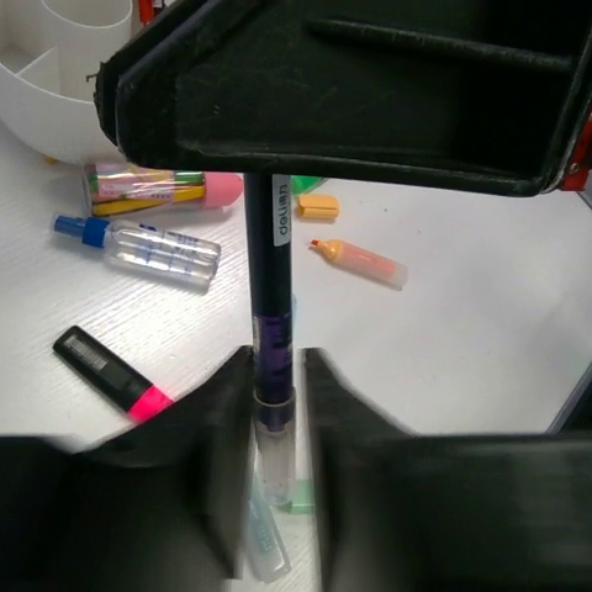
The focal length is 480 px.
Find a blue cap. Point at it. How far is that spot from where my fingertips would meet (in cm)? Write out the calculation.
Where the fingertips would meet: at (276, 355), depth ≈ 14.9 cm
Blue cap: at (88, 228), depth ≈ 36.9 cm
Forward = object depth - fingertip depth = 36.9 - 14.9 = 22.0 cm
Right of the fingertips ≈ -15.4 cm
Down from the fingertips ≈ -7.3 cm
Distance = √(forward² + right² + down²) = √(22.0² + (-15.4)² + (-7.3)²) = 27.8 cm
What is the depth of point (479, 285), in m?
0.529
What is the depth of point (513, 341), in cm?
51.5
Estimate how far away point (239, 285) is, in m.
0.422
